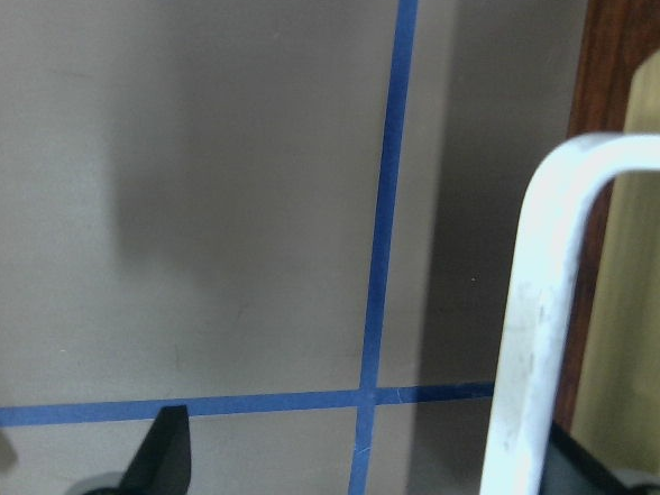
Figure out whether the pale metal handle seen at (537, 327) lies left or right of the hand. From what I can see, right.
